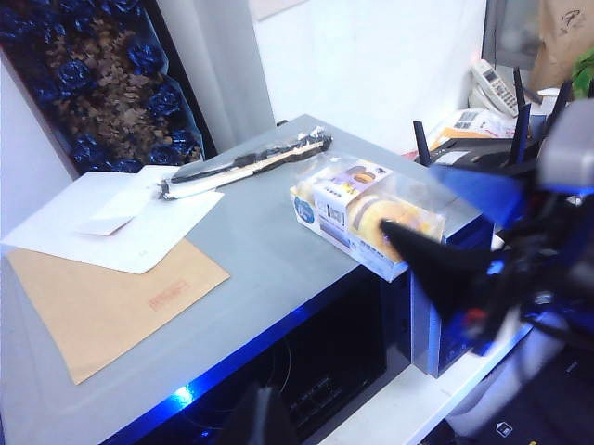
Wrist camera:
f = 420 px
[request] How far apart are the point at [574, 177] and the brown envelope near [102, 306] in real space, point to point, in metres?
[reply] Approx. 0.370 m
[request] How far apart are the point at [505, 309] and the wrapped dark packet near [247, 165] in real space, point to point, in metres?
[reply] Approx. 0.356 m
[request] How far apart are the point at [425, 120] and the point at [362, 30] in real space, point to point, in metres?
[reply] Approx. 0.315 m
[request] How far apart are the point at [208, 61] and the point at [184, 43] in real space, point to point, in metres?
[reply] Approx. 0.056 m
